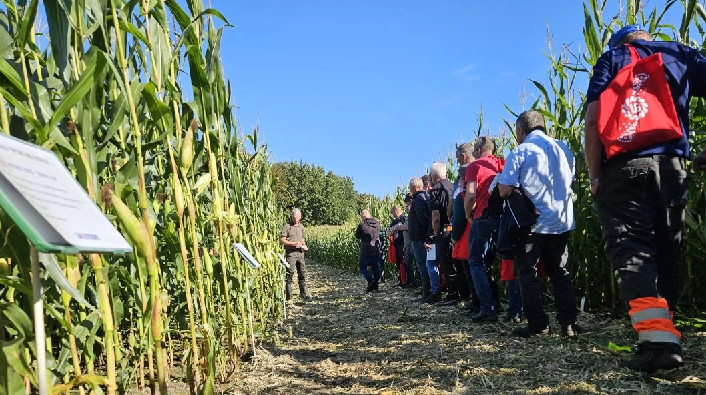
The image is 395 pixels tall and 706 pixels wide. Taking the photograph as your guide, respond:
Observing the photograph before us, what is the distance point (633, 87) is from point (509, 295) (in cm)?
252

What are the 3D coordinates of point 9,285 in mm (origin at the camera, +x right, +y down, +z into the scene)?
(-1131, 291, 1514)

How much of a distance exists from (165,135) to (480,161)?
3.21m

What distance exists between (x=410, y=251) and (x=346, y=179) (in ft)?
171

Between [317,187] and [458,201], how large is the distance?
147 ft

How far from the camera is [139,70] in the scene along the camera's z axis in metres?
2.65

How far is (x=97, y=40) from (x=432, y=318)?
13.9 ft

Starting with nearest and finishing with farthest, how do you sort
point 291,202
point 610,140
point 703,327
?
point 610,140 → point 703,327 → point 291,202

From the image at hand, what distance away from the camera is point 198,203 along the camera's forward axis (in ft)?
11.4

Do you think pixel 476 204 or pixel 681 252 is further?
pixel 476 204

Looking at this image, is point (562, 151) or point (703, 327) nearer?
point (703, 327)

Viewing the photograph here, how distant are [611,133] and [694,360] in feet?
4.30

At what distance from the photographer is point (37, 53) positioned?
2.09 m

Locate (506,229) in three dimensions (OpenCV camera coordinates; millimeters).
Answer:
(1241, 257, 3583)

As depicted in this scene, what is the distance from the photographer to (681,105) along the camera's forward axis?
249 centimetres

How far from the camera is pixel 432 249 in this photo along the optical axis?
6429 mm

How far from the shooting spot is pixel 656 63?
241 centimetres

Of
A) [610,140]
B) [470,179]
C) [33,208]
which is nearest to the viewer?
[33,208]

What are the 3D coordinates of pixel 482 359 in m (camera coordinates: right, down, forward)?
(0.90, 1.13, 3.08)

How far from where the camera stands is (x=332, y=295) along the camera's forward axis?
8.95 m

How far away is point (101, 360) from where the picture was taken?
3.69 meters

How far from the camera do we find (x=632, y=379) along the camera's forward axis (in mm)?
2233

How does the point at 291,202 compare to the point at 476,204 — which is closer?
the point at 476,204
